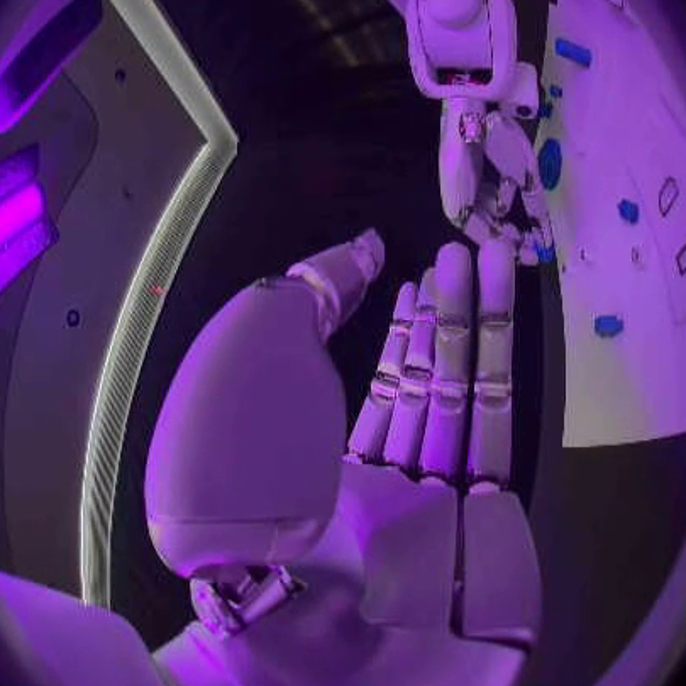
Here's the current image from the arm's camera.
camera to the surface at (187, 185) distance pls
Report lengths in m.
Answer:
The surface at (187, 185) sits about 1.080 meters away.
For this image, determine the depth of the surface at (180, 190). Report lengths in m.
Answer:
Depth: 1.053 meters.
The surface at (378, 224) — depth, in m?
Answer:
0.750 meters or so.
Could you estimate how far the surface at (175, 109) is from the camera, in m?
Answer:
About 0.938 meters from the camera.
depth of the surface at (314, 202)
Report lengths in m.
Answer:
0.883 meters from the camera.
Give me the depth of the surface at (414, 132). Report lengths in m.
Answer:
Approximately 0.803 meters.
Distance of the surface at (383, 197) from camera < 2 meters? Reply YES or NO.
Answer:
YES.
